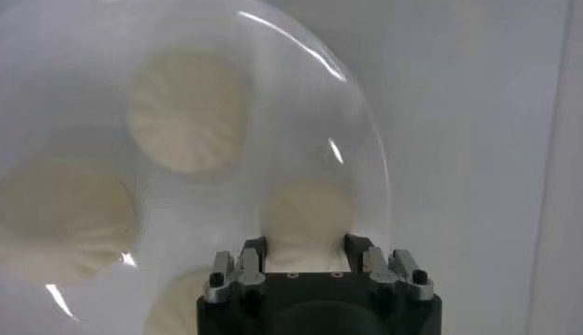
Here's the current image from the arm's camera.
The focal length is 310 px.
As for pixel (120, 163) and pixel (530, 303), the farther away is pixel (530, 303).
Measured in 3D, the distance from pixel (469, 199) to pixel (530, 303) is 6.0 inches.
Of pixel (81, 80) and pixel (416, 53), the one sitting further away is pixel (416, 53).
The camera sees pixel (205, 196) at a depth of 9.2 inches.
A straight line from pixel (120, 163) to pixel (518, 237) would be 15.2 inches long.
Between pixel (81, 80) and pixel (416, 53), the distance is 10.6 inches.
